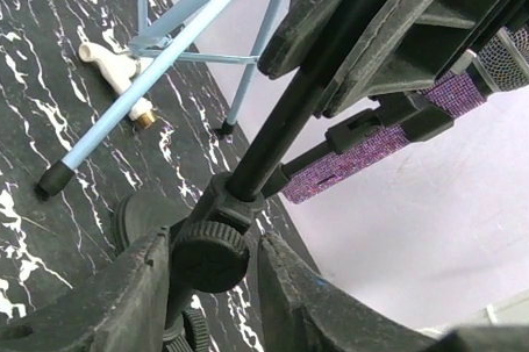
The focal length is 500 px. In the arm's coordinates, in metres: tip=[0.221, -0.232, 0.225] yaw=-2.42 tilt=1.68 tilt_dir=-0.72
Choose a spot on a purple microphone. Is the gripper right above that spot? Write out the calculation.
Purple microphone: pixel (513, 60)
Spot straight below the gripper: (210, 241)
Offset right in the picture: about 0.167 m
Offset up in the picture: about 0.210 m
Picture right, in the arm's axes = (cos(yaw), sin(yaw)) = (cos(-2.42), sin(-2.42)) = (-0.751, -0.661)
Picture up, in the arm's axes = (-sin(yaw), cos(yaw)) = (0.661, -0.751)
Move = offset right * picture right + offset up * picture up = 0.167 * (-0.751, -0.661) + 0.210 * (0.661, -0.751) = (0.013, -0.268) m
Target = tip + move = (0.221, -0.232) + (0.013, -0.268) = (0.234, -0.500) m
Distance to move = sqrt(0.013^2 + (-0.268)^2) = 0.268 m
Lined up (within 0.02 m)? 0.268 >= 0.02, so no
